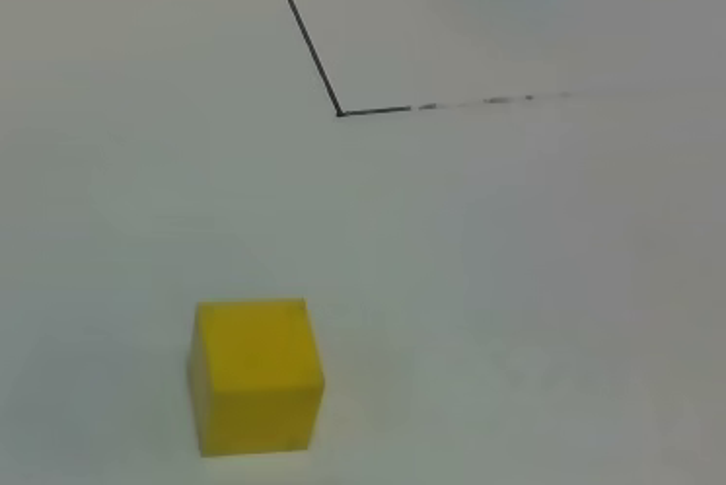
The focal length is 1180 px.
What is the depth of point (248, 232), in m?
0.460
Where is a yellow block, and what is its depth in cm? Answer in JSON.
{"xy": [255, 376], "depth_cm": 37.0}
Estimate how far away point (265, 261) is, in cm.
45.1
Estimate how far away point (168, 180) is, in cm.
47.6
